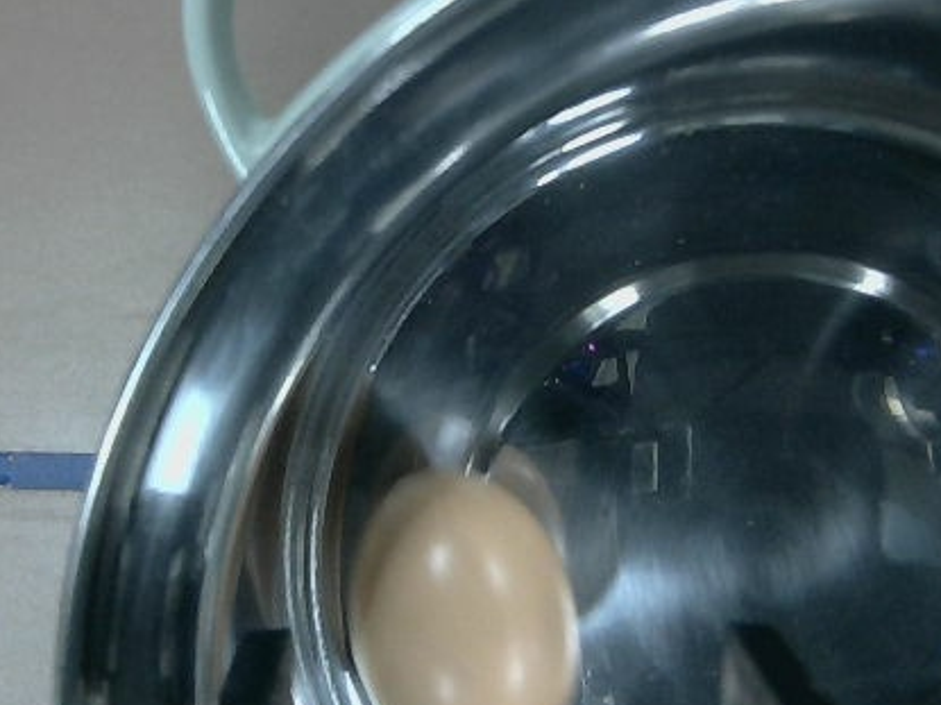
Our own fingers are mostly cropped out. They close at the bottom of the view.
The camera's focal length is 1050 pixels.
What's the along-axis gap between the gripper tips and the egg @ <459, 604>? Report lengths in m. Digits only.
0.034
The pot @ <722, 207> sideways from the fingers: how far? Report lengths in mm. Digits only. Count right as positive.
+48
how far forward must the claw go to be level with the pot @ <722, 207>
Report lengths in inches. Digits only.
2.4
